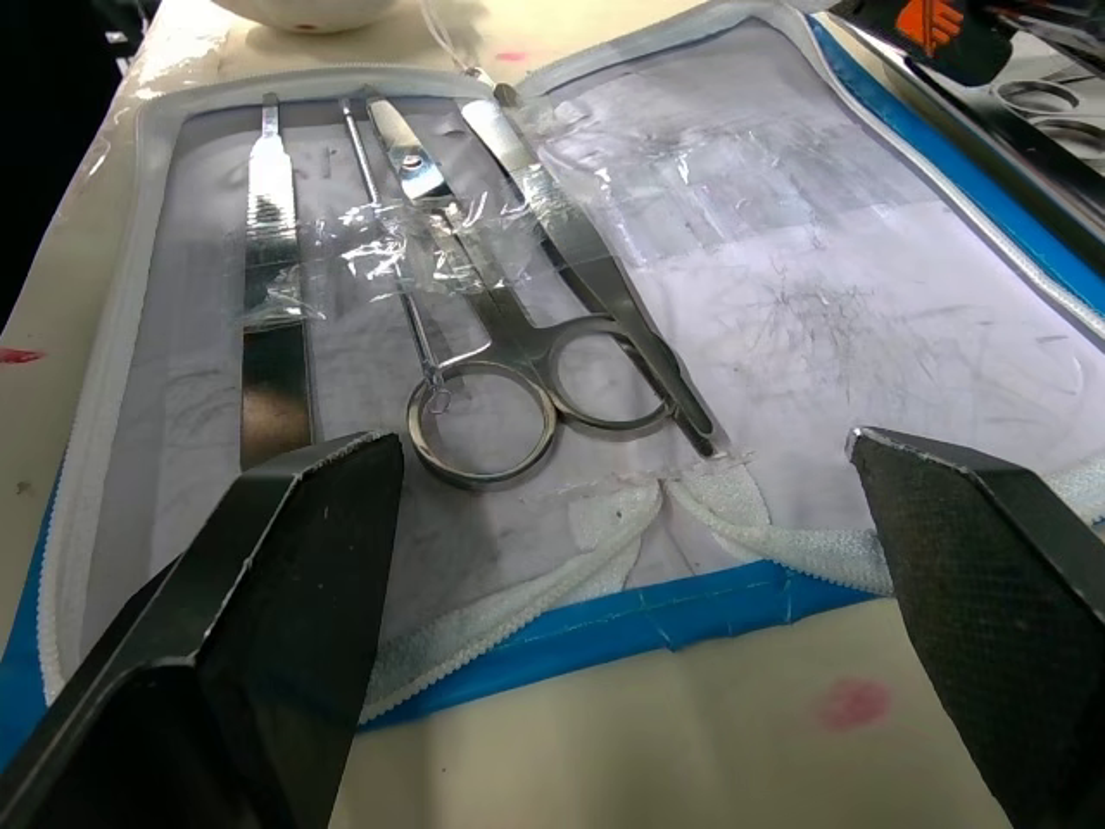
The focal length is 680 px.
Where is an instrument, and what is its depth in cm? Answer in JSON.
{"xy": [278, 427], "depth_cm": 10.9}
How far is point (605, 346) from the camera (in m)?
0.119
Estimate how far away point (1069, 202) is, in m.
0.139
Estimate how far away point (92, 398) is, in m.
0.113
